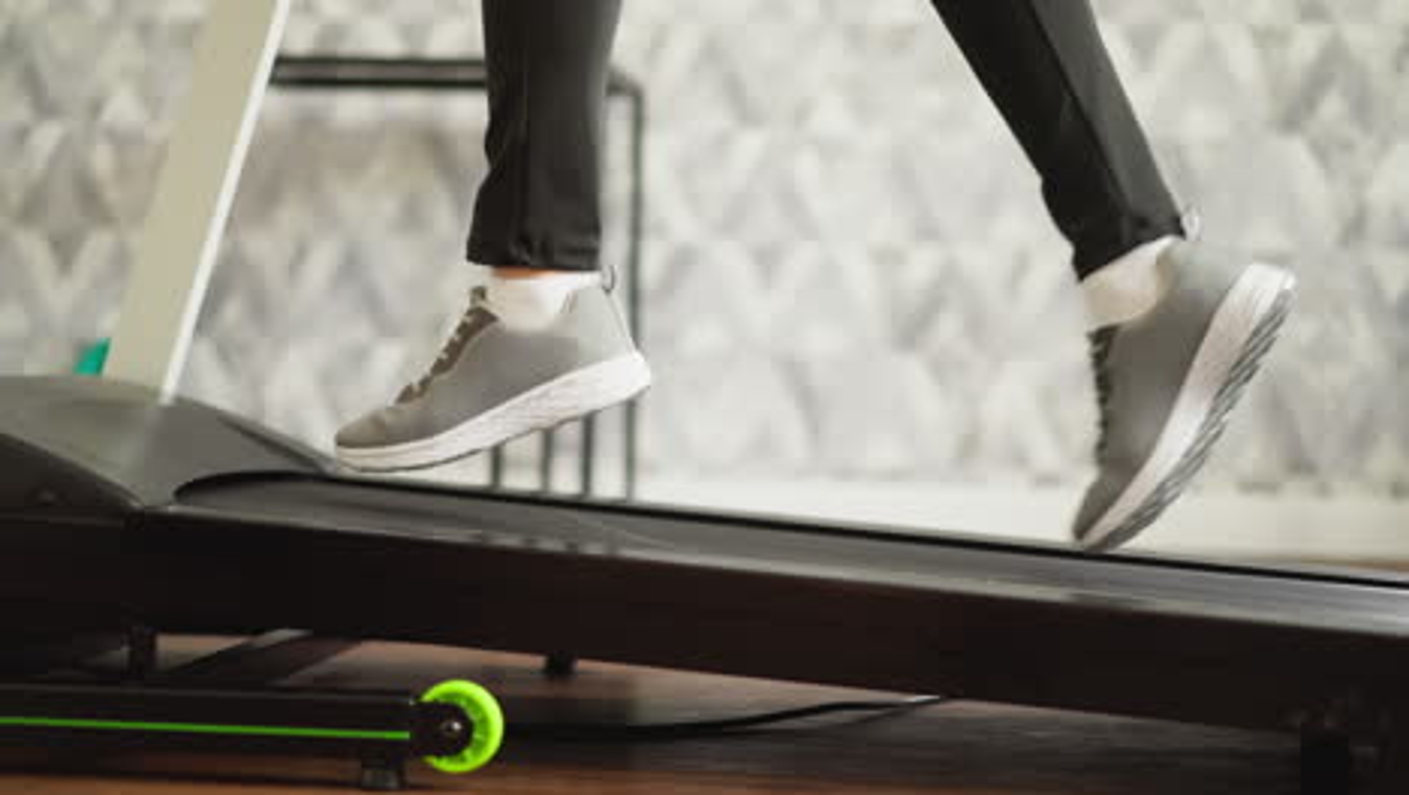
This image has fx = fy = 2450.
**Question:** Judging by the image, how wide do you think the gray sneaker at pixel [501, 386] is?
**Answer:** ~0.12m

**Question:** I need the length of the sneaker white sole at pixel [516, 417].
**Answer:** ~0.25m

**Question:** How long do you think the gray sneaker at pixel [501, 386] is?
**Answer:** ~0.25m

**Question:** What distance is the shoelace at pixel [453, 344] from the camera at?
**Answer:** ~2.00m

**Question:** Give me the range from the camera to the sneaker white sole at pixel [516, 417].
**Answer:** ~1.98m

